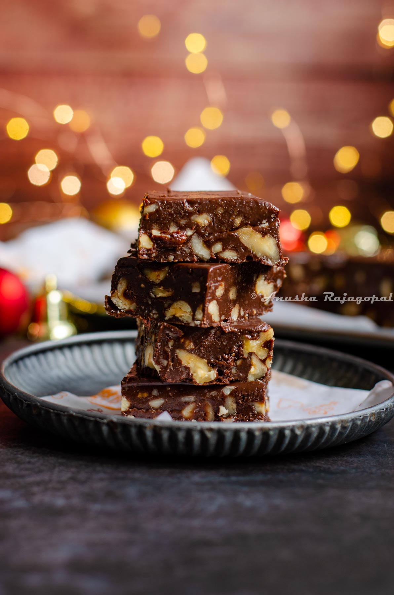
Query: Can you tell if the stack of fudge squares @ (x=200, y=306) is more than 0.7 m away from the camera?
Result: Nope
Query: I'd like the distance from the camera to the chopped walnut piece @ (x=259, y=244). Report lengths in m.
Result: About 0.326 m from the camera.
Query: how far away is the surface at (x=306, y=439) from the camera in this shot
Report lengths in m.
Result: 0.282 m, roughly.
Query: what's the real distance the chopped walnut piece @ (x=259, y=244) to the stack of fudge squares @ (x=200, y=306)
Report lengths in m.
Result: It comes to 0.033 m.
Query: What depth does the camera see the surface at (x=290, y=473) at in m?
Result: Around 0.283 m.
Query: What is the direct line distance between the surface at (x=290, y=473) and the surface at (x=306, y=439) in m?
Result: 0.012 m or so.
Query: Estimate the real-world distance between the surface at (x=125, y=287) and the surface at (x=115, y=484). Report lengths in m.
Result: The distance is about 0.080 m.
